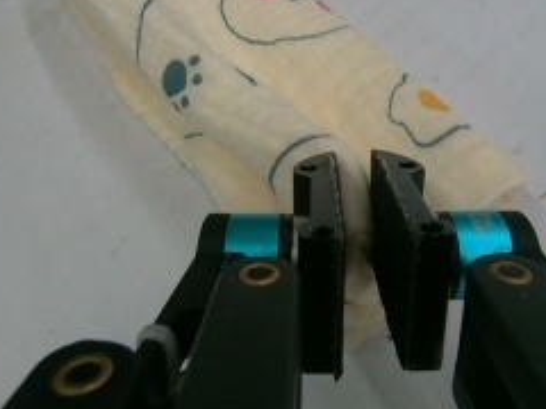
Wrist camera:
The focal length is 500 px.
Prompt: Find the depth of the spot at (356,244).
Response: about 9.9cm

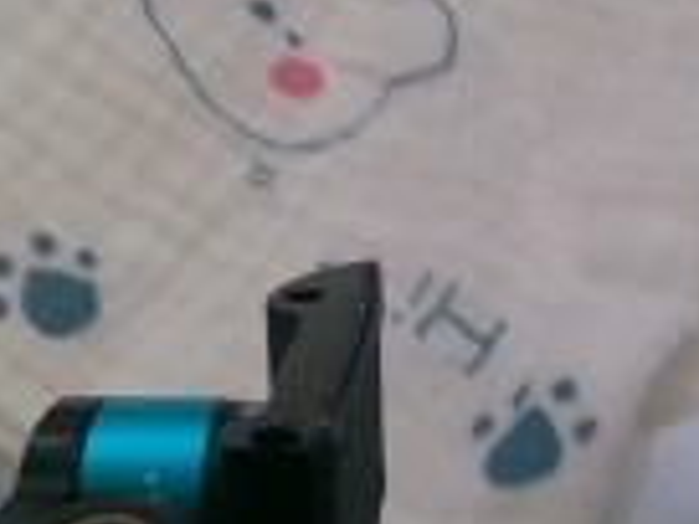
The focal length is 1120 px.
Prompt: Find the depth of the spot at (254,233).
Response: about 16.5cm

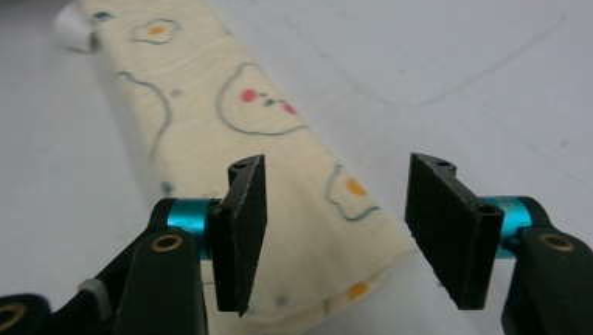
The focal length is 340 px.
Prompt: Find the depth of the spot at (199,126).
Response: about 17.8cm

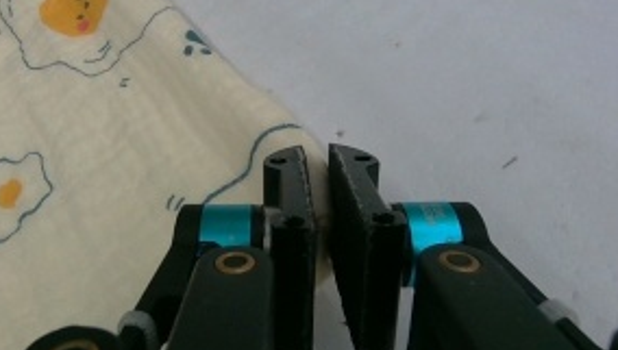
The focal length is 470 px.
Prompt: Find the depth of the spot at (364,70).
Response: about 14.5cm

